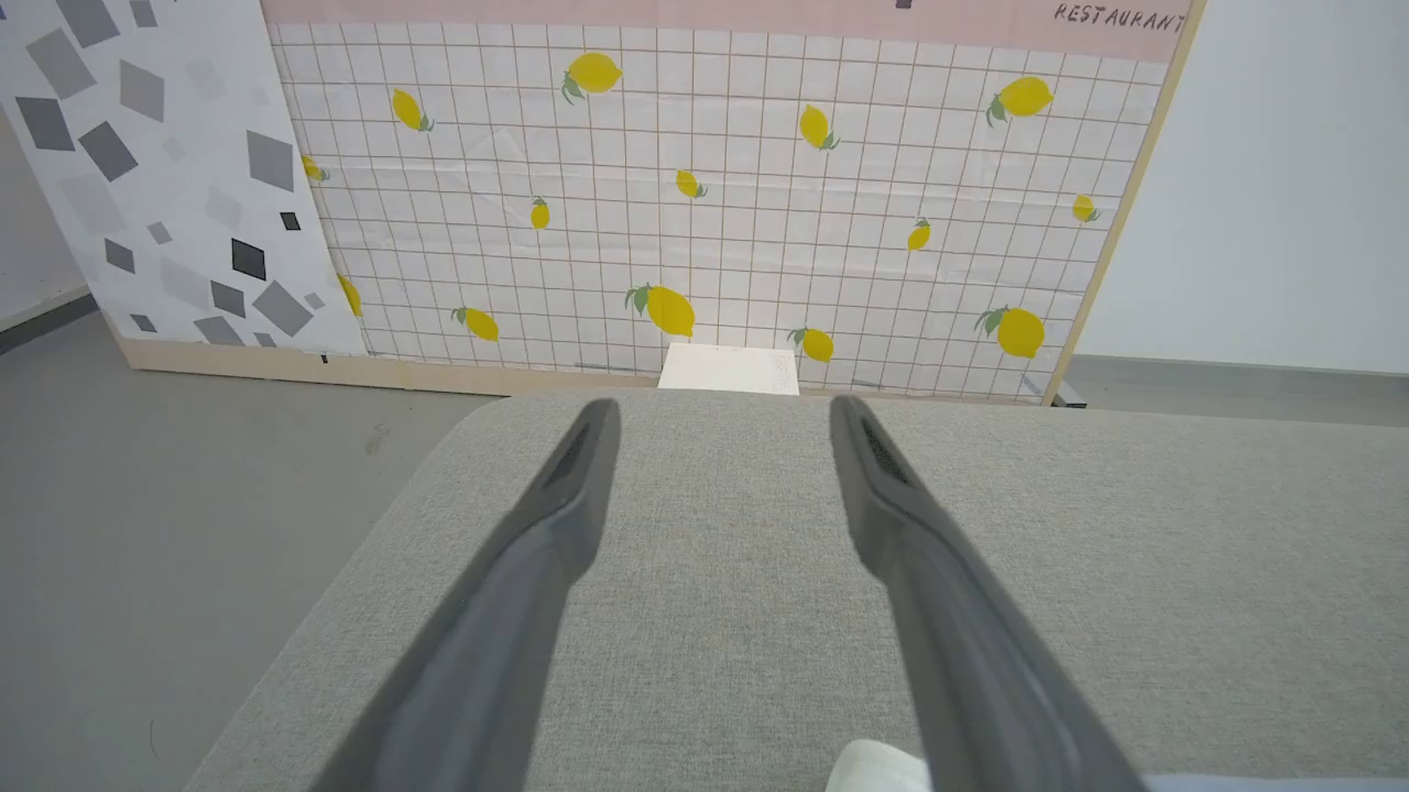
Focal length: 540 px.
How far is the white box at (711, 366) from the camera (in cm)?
84.9
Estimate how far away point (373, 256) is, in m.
0.87
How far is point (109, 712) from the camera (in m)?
0.52
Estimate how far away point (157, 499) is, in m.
0.77
